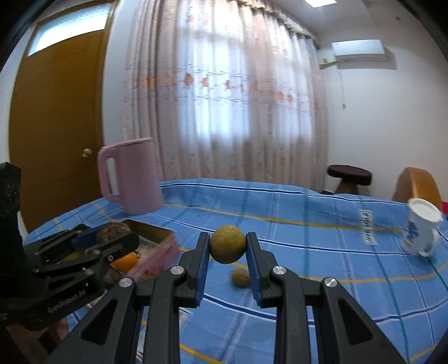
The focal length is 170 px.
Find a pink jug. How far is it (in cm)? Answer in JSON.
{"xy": [139, 195], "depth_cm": 45.0}
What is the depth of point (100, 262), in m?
0.096
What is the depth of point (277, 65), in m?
1.364
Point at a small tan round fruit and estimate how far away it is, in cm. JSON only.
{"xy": [227, 242], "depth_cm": 10.9}
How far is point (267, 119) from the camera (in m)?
1.436
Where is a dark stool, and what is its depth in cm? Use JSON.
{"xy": [353, 176], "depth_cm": 152.3}
